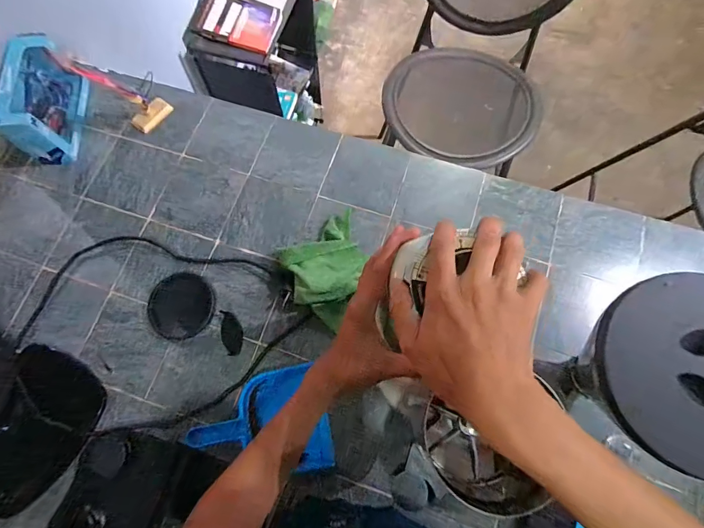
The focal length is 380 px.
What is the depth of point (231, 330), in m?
0.664
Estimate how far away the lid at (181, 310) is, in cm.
67.8
